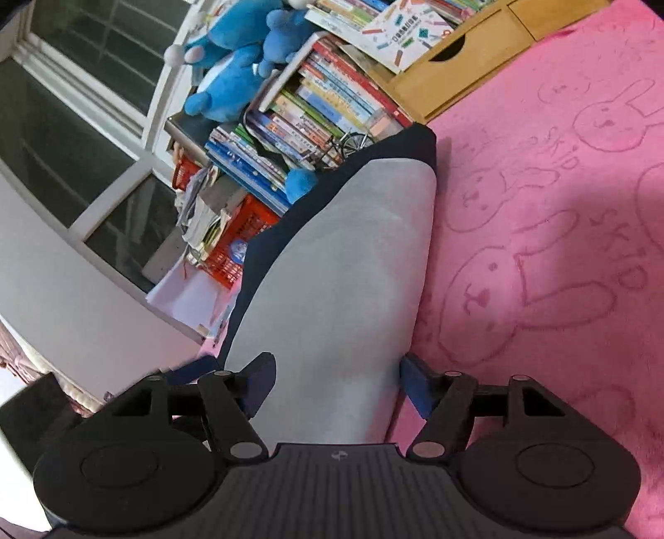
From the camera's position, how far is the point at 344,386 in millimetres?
145

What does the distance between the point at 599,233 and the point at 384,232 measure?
132 mm

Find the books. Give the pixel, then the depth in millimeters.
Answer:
(316, 112), 521 millimeters

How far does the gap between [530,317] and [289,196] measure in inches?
20.86

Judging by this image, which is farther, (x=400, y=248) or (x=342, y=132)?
(x=342, y=132)

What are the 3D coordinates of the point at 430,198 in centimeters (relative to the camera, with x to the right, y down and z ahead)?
(7.1, -6.8, 22.8)

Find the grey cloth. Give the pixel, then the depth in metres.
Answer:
(345, 265), 0.195 metres

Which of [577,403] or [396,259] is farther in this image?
[396,259]

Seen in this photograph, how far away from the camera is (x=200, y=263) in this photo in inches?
31.95

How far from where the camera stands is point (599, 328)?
0.09m

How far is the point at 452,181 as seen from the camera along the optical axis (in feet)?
0.81

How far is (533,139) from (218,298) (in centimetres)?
88.2

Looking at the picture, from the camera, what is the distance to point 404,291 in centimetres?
17.5

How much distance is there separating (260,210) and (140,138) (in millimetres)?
650

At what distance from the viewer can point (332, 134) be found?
541mm

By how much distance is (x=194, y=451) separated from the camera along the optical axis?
0.169 ft

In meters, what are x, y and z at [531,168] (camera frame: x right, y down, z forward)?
(0.130, -0.080, 0.170)

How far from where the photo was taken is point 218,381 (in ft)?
0.28

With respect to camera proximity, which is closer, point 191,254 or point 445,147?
point 445,147

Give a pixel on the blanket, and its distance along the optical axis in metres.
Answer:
[560, 232], 0.126 metres
